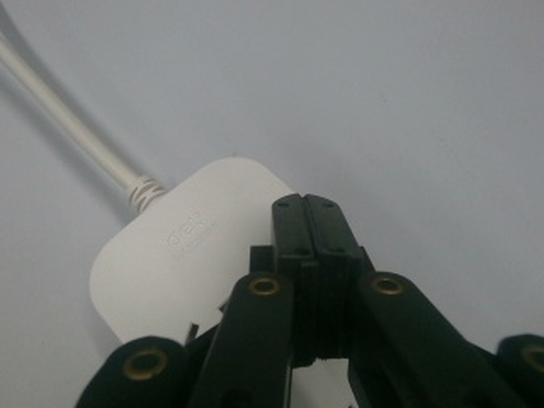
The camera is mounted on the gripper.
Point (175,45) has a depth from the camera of 7.4 in.
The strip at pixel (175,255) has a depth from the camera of 4.2 in.
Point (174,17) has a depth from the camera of 7.8 in.
